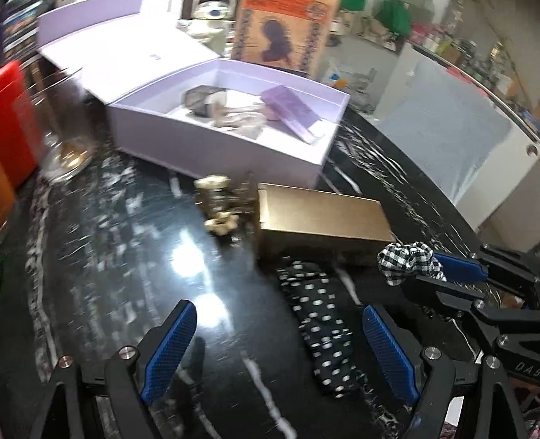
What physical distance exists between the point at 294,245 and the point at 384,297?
92 millimetres

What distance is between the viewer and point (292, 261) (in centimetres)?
15.8

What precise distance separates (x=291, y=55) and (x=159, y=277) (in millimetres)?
386

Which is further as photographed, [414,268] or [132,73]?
[132,73]

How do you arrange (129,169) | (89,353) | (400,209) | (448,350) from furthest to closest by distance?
(400,209), (129,169), (448,350), (89,353)

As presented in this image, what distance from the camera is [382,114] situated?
1558mm

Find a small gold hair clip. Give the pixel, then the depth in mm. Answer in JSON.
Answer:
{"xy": [222, 223], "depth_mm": 170}

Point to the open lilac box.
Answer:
(224, 129)

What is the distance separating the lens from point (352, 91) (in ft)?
5.732

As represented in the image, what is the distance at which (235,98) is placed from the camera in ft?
1.113

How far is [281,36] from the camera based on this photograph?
1.018ft

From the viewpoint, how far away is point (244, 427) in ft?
0.325

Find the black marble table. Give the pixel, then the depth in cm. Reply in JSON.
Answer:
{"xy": [131, 270], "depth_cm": 14.9}

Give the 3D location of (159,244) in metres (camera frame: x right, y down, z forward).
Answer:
(-0.084, 0.018, 0.167)

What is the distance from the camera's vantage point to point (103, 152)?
0.223m

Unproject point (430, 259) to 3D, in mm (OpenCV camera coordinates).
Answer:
(97, 22, 119)

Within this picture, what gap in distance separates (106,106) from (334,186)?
10.28 inches

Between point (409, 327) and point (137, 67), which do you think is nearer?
point (409, 327)

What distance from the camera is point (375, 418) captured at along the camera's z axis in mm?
108

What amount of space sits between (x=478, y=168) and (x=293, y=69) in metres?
0.704

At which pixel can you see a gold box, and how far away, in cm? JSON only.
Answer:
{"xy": [317, 217], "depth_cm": 15.8}

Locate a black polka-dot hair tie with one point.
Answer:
[321, 320]
